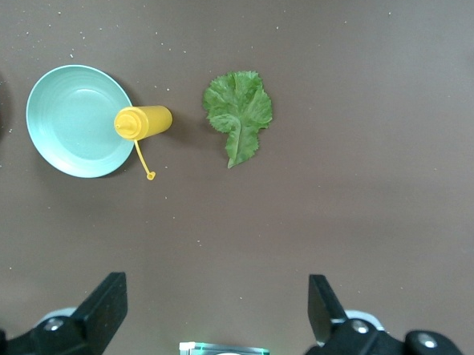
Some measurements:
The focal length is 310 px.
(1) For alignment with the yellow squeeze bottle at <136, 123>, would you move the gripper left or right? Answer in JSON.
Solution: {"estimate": "left"}
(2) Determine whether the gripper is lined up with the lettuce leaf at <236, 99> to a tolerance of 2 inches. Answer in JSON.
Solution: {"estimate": false}
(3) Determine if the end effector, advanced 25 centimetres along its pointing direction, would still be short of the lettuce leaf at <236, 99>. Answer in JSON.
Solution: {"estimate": true}
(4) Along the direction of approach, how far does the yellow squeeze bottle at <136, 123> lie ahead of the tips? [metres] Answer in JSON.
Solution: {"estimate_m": 0.264}
